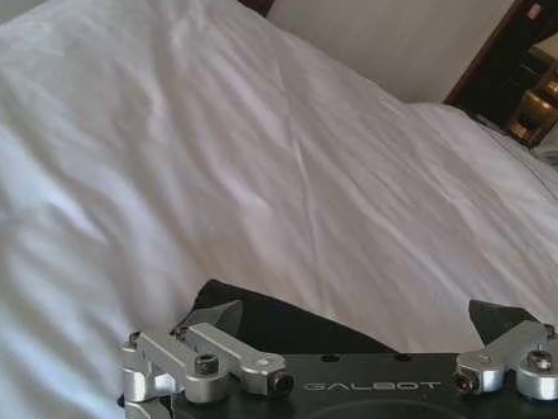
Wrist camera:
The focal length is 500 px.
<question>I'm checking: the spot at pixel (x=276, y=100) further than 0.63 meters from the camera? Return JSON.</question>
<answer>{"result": true}</answer>
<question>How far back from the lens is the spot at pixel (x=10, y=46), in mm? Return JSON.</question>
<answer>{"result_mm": 619}</answer>
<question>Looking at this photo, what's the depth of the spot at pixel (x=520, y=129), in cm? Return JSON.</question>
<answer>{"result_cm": 254.1}</answer>
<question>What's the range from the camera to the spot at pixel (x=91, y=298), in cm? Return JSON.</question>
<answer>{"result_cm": 34.2}</answer>
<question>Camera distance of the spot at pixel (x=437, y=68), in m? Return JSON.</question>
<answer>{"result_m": 3.631}</answer>
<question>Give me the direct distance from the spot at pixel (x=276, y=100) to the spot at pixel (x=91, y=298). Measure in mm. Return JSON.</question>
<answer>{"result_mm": 573}</answer>
